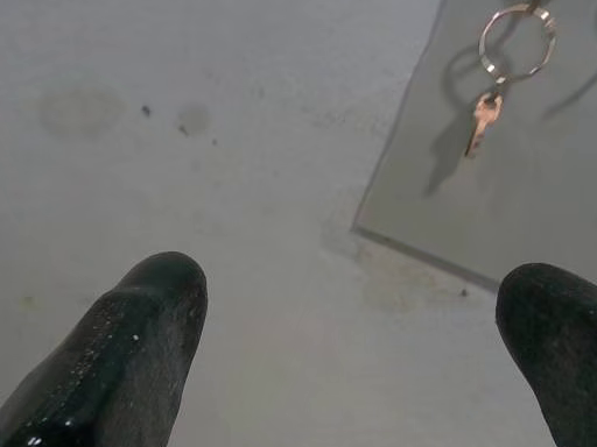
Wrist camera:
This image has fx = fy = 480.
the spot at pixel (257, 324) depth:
15 in
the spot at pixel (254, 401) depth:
16 in
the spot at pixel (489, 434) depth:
14 in
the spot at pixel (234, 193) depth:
14 in
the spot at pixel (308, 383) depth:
16 in
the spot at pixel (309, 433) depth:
16 in
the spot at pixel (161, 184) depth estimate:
15 in
